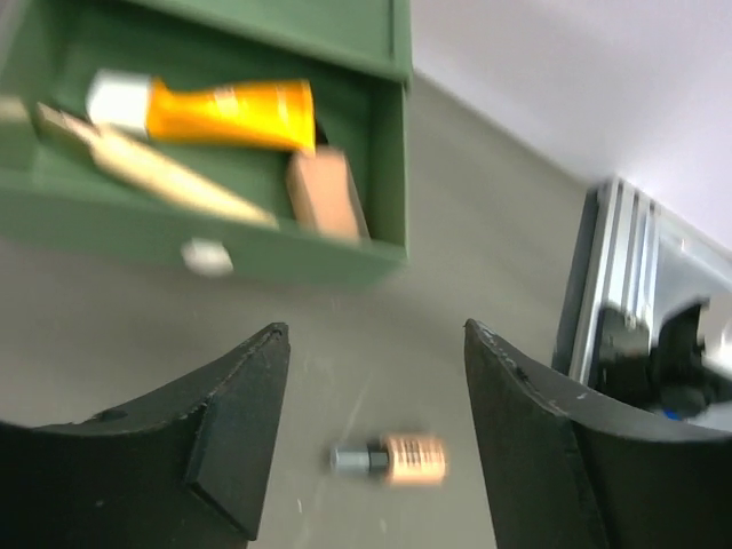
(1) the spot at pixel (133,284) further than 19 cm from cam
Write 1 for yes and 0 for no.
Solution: 1
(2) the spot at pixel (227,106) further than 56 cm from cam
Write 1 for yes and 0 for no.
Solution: 0
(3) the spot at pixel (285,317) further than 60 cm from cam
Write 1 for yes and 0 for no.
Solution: 0
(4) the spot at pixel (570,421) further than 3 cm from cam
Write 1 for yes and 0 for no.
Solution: 1
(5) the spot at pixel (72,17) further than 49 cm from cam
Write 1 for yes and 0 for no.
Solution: 0
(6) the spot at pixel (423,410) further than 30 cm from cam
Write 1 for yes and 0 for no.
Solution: 1
